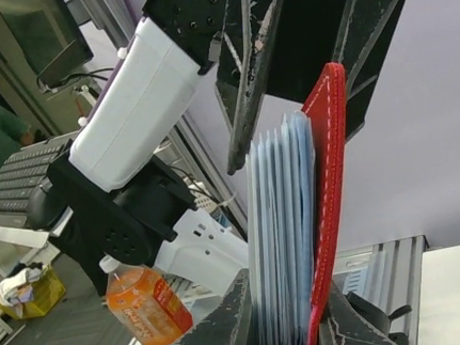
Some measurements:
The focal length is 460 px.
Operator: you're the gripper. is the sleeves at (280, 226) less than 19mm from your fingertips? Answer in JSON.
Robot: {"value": false}
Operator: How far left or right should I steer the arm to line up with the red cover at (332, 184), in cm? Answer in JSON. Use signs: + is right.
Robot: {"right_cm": 1.1}
